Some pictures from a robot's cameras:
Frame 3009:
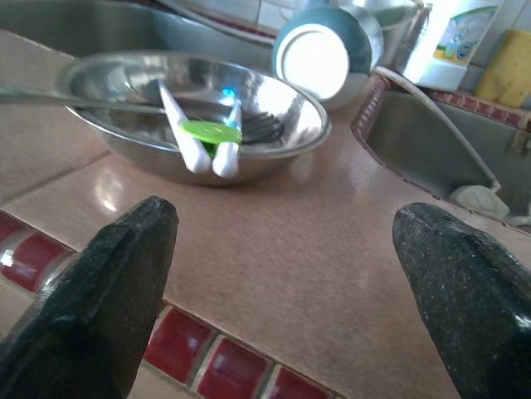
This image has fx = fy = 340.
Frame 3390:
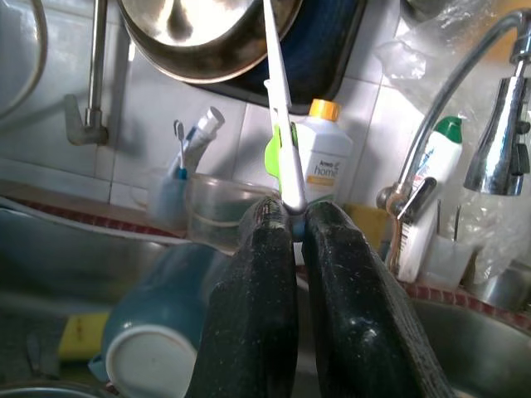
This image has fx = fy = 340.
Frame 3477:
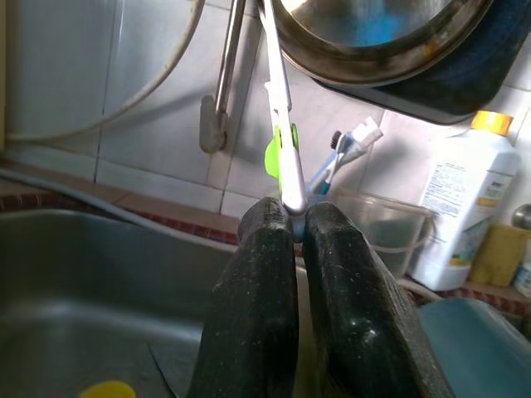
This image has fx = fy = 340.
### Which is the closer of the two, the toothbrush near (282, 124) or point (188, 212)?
the toothbrush near (282, 124)

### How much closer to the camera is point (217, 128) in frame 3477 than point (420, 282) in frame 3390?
4.0 inches

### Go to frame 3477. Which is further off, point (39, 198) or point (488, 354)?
point (39, 198)

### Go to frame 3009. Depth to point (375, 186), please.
approximately 8.0 inches

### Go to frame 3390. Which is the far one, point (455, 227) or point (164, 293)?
point (455, 227)

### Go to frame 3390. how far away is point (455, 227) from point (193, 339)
approximately 16.5 inches

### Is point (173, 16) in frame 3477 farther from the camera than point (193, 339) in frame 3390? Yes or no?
yes

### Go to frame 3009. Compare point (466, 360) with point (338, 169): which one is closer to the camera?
point (466, 360)

